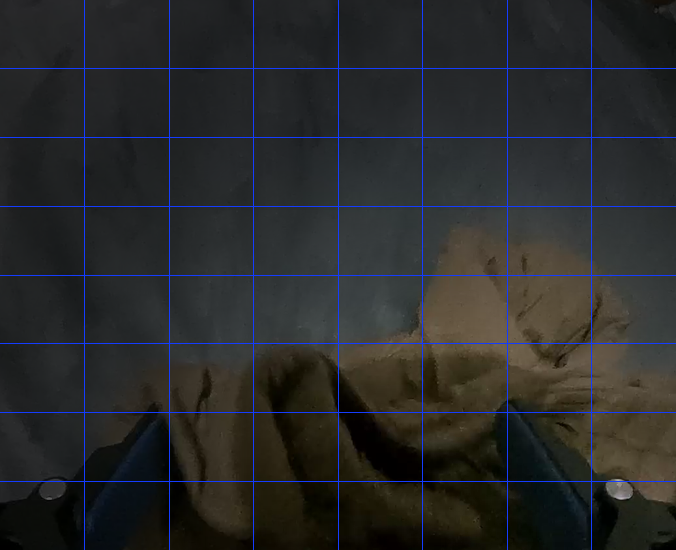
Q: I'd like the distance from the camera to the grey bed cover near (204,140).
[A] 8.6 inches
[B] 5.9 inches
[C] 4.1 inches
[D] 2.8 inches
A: A
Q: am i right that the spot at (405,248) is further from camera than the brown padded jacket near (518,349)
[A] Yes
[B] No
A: A
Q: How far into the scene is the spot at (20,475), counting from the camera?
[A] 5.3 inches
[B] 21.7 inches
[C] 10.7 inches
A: A
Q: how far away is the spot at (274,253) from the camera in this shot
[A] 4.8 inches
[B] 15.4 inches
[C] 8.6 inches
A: C
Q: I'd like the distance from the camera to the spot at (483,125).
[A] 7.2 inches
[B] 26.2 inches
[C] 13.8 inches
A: C
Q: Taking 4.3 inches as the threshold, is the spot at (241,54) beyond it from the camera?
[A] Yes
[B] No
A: A
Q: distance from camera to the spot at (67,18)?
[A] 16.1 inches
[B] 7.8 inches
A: B
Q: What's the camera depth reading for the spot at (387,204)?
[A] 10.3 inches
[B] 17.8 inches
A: A
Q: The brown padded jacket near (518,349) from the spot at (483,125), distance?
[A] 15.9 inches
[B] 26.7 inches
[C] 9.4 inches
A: C
